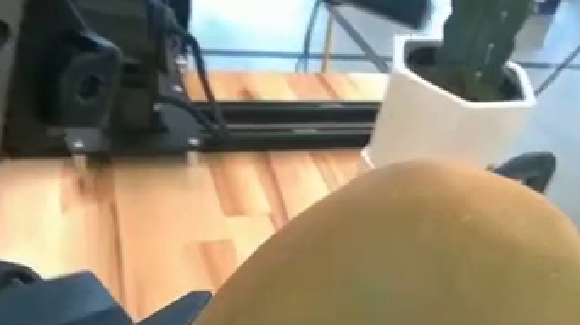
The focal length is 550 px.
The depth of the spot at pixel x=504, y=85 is 20.4 in.
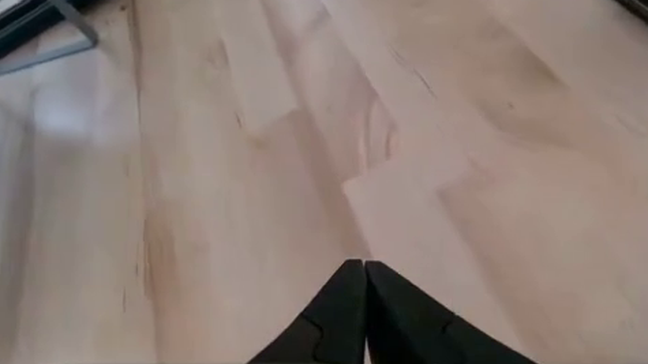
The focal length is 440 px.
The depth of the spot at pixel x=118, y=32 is 19.5 in.
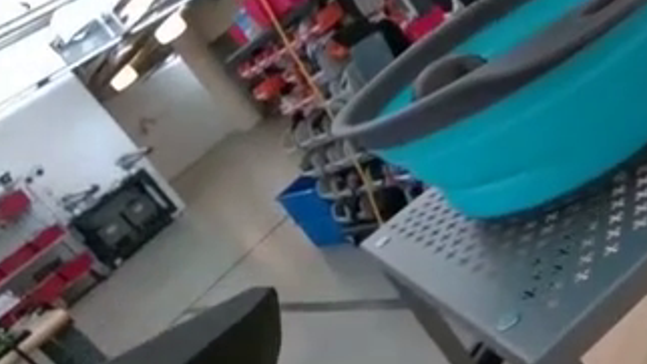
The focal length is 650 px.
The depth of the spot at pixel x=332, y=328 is 120.3 in.
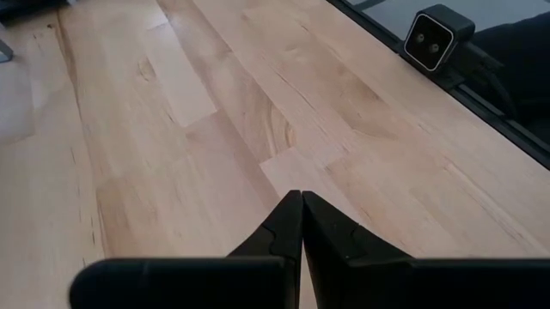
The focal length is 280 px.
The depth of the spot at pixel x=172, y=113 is 11.5 in.
